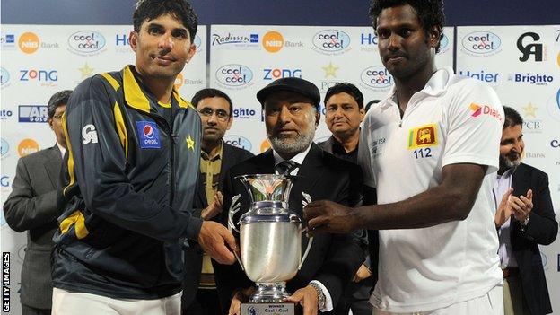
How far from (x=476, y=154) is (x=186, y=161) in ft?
3.44

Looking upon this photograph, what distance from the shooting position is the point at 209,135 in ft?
16.5

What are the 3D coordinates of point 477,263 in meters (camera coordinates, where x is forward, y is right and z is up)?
(2.38, 0.66, -0.35)

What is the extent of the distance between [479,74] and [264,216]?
456cm

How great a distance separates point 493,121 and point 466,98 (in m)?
0.12

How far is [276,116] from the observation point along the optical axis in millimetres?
2928

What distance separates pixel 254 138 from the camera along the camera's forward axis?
6453 millimetres

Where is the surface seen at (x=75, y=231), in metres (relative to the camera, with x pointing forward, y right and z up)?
(2.51, -0.72, -0.26)

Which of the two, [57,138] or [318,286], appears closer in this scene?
[318,286]

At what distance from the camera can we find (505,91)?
642 centimetres

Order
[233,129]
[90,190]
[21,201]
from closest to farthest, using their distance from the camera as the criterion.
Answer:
1. [90,190]
2. [21,201]
3. [233,129]

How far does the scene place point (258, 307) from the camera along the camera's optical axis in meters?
2.38

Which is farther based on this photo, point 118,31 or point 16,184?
point 118,31

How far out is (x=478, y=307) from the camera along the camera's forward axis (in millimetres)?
2338

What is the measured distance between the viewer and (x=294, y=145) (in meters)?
2.91

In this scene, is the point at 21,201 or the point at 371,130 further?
the point at 21,201

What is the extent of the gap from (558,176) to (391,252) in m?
4.28

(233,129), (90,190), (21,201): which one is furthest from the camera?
(233,129)

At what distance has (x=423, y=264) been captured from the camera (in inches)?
95.0

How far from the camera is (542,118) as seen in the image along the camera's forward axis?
635 cm

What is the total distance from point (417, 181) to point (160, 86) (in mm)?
1025

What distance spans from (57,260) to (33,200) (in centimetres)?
252

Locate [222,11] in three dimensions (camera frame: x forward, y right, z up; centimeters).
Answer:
(725, -59, 148)
